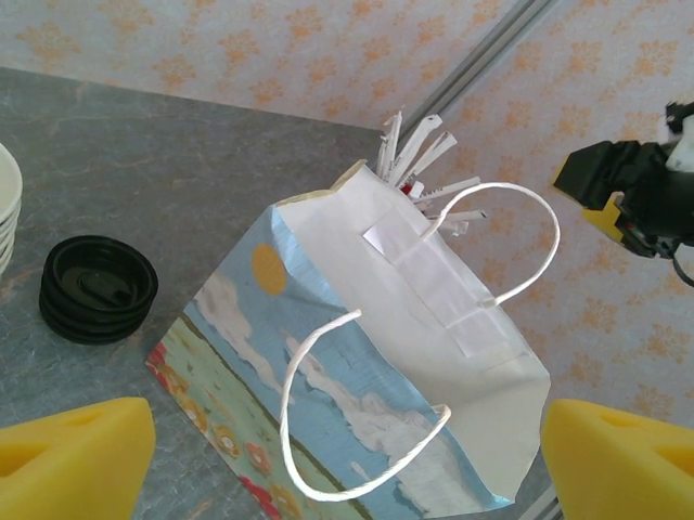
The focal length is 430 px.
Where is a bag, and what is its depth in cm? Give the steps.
Position in the image: (343, 262)
Edge pixels: (169, 330), (534, 354)
Size in the image = √((534 - 169)² + (354 - 330)²) = 366 px
Physical size ≈ 28.3 cm
Depth = focal length · physical size / size in the image = 430 · 28.3 / 366 = 33.2 cm
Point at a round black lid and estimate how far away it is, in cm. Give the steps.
Position in the image: (100, 284)
Edge pixels: (79, 342), (113, 240)
Size in the image = √((113 - 79)² + (342 - 240)²) = 108 px
Physical size ≈ 9.5 cm
Depth = focal length · physical size / size in the image = 430 · 9.5 / 108 = 37.8 cm
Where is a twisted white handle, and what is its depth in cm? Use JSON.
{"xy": [358, 492], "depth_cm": 18.5}
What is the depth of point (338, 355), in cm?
23.8
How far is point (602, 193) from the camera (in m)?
0.373
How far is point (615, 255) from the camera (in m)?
0.639
